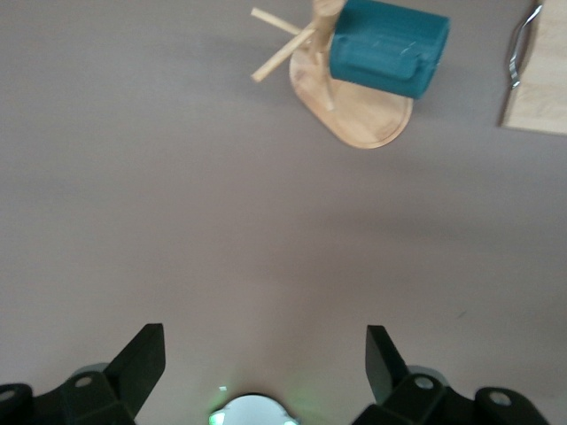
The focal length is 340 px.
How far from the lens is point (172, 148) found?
605mm

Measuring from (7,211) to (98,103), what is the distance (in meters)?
0.29

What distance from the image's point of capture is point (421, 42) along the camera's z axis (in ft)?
1.10

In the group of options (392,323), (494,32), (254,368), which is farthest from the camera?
(254,368)

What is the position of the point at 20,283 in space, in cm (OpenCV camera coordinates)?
(-54.2, 13.8, 69.4)

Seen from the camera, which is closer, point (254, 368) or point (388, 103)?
point (388, 103)

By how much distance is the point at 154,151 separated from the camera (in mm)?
608

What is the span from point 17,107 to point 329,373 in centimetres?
77.8

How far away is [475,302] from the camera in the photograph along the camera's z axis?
0.67 metres

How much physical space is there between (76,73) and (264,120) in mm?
327

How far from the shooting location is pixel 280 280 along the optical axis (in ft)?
2.19

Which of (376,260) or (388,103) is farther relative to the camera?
(376,260)

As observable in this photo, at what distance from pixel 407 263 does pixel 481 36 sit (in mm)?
397

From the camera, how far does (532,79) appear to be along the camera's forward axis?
21.08 inches

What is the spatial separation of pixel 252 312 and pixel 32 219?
1.515 ft

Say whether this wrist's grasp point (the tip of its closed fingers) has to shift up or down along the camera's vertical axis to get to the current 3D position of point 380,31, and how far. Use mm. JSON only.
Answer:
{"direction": "up", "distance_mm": 244}

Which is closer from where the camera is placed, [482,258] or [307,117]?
[307,117]

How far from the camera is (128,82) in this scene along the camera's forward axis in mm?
577

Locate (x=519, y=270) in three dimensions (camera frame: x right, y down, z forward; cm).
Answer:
(44.1, 10.2, 64.3)

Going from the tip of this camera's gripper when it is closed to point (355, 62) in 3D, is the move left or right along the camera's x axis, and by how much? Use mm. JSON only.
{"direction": "right", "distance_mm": 82}

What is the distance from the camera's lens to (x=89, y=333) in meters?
0.72

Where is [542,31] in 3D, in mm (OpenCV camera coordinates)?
(388, -280, 516)

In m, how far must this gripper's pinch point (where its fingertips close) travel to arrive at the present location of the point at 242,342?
0.59

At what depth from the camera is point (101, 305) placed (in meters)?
0.70

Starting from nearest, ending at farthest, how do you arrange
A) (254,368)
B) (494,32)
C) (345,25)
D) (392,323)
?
(345,25) → (494,32) → (392,323) → (254,368)

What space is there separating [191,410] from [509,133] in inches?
33.46

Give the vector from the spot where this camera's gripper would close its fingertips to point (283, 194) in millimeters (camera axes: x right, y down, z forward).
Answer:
(4, -102, 456)
